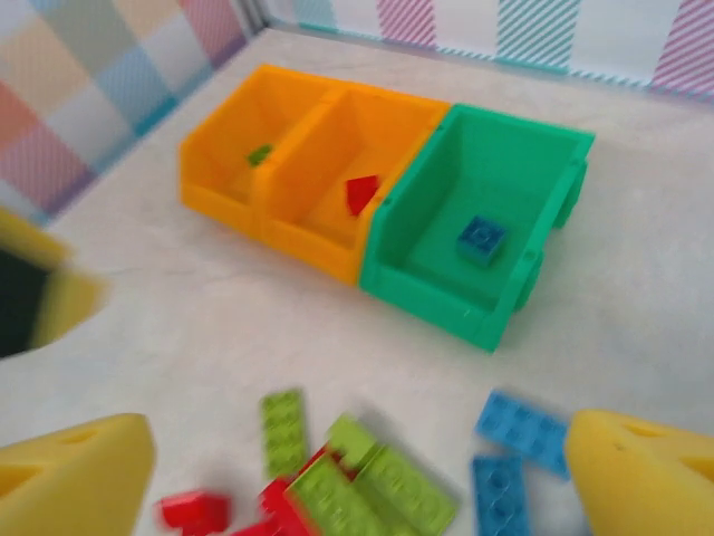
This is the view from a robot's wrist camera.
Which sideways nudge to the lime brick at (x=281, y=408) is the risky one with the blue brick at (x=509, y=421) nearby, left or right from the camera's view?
right
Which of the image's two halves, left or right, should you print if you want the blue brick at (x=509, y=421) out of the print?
left
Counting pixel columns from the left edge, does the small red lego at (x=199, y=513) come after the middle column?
no
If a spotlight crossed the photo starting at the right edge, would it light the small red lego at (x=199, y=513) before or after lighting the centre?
after
